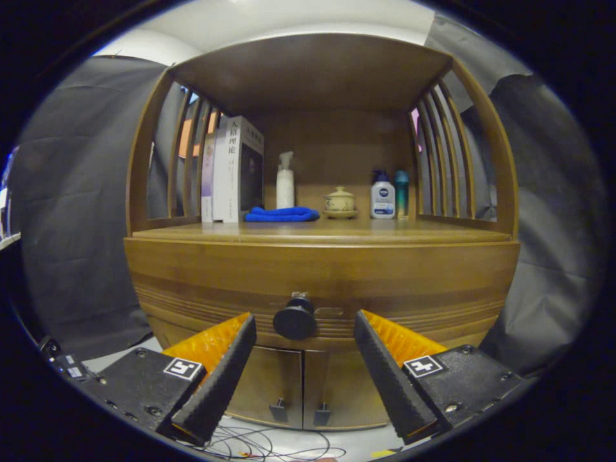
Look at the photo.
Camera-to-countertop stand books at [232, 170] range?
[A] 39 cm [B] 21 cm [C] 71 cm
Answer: [A] 39 cm
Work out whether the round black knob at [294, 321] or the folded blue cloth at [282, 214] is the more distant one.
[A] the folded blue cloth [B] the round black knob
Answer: [A] the folded blue cloth
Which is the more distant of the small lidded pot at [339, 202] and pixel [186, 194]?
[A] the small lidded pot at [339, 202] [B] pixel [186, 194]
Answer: [A] the small lidded pot at [339, 202]
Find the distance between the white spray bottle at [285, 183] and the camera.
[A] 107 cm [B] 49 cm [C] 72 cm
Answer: [B] 49 cm
